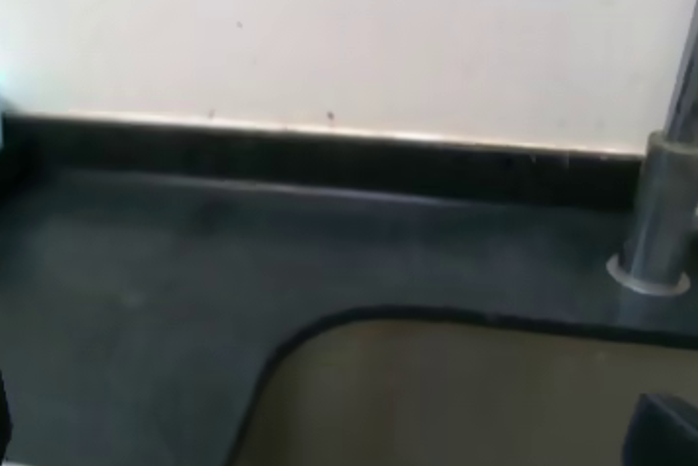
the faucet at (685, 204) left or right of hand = Right.
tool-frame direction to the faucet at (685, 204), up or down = Down.
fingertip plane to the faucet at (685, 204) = 254 millimetres.
